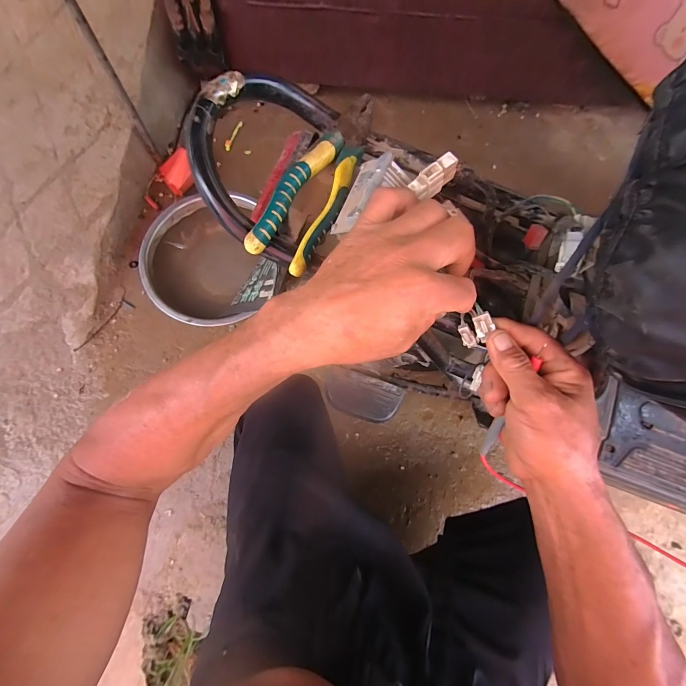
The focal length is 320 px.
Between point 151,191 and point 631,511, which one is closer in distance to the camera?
point 631,511

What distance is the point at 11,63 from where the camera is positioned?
933 mm

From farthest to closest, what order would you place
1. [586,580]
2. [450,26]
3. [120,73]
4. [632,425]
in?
[120,73], [450,26], [632,425], [586,580]

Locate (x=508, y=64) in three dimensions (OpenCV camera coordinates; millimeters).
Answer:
(445, -749, 871)

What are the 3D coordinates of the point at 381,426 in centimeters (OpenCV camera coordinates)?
(9.8, 21.1, 81.7)

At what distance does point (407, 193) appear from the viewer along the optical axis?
23.4 cm

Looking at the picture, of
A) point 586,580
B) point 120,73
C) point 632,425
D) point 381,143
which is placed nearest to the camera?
point 586,580

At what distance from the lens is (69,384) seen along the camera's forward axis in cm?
86.4

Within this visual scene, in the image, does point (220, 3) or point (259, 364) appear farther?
point (220, 3)

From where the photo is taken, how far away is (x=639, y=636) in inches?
8.53

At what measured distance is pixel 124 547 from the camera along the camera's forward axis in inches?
9.35

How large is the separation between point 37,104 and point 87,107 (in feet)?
0.63

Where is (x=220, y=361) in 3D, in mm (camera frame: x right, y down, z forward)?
(-87, 13, 230)

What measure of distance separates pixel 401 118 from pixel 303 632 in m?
1.29

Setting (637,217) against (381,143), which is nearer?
(637,217)

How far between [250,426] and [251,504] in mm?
125

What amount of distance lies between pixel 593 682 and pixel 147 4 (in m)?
1.54

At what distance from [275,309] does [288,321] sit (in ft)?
0.05

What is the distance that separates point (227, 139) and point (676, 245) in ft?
3.99

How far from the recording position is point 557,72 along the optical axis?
2.792ft

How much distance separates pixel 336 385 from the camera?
60.1 centimetres

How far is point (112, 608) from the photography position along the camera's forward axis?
214 mm

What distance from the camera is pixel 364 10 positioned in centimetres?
80.8
